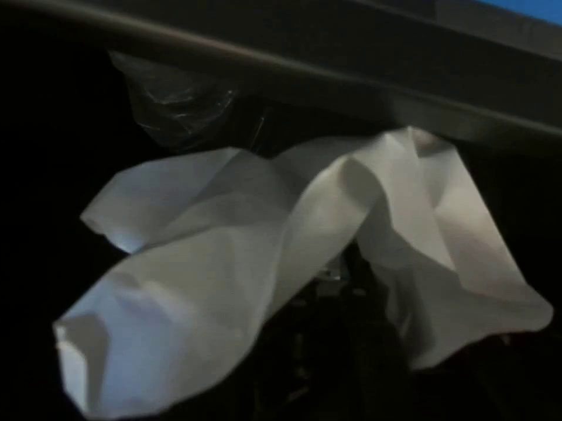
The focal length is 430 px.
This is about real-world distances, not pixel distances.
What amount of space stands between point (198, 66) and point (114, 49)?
0.02 metres

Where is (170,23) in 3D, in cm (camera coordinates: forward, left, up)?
(9.0, 2.3, 3.9)

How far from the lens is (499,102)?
97mm

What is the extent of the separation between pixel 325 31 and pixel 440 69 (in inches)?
1.07

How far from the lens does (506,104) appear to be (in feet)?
0.32

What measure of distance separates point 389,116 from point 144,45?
58 millimetres

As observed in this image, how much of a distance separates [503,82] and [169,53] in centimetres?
7.5

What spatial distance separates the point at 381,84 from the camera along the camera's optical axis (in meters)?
0.09

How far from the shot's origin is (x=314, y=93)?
0.10 metres

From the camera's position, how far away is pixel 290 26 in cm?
9.2

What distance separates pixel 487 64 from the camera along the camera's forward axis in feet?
0.32

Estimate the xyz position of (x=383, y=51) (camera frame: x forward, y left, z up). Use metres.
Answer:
(0.094, -0.023, 0.035)

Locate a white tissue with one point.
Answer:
[191, 293]

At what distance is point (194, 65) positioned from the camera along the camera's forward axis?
98mm

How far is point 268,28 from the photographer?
0.09 m
